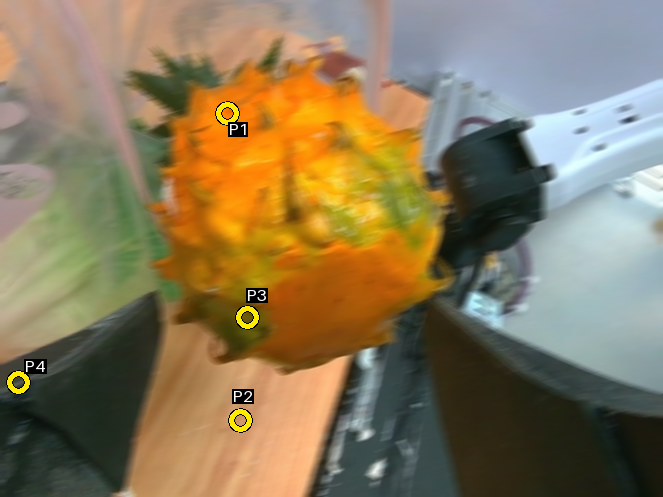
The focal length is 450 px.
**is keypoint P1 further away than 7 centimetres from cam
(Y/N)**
Y.

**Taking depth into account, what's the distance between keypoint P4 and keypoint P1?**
8.6 centimetres.

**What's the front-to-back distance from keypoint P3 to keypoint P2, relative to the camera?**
21.2 centimetres.

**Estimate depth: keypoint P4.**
7.1 centimetres.

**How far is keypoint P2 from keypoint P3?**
24.4 centimetres.

